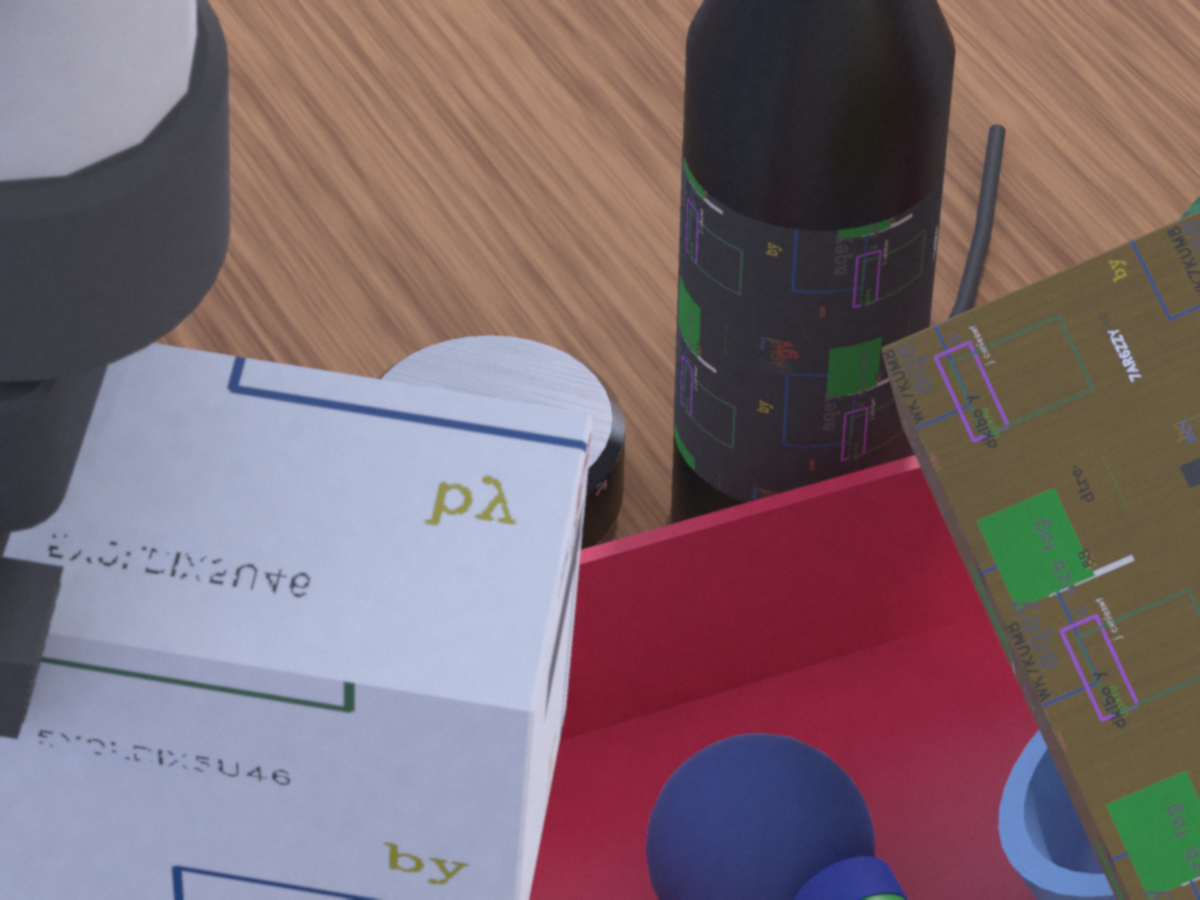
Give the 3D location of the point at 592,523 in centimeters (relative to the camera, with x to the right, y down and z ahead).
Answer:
(-0.2, 2.3, 111.9)

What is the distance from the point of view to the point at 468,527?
0.60 meters

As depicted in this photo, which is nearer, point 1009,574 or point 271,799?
point 271,799

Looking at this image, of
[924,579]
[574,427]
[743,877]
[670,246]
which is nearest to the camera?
[574,427]

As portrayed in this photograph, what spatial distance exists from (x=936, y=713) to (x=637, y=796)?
96mm

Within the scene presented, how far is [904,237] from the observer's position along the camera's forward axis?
3.372 ft

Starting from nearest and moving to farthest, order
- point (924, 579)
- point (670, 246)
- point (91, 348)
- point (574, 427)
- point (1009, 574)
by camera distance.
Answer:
point (91, 348), point (574, 427), point (1009, 574), point (924, 579), point (670, 246)

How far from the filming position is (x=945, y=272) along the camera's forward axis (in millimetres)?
1233

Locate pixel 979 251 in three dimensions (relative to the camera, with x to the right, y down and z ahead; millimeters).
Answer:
(129, -68, 1231)

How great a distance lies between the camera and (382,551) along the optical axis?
0.59 m

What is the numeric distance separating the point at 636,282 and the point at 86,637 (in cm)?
66.1

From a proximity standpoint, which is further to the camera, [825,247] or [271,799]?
[825,247]

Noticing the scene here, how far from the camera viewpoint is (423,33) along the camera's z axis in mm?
1328

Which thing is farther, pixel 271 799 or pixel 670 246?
pixel 670 246

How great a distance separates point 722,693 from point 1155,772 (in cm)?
22.6

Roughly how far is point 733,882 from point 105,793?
0.38 m

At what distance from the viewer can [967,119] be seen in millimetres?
1294

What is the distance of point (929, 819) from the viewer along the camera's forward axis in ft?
3.44

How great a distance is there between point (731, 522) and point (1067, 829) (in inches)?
5.07

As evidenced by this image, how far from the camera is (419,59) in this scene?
4.320ft

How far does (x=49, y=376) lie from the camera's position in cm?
53.8

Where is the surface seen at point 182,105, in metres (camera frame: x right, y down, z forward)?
(-0.061, -0.050, 0.525)

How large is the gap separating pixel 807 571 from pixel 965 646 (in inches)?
2.61
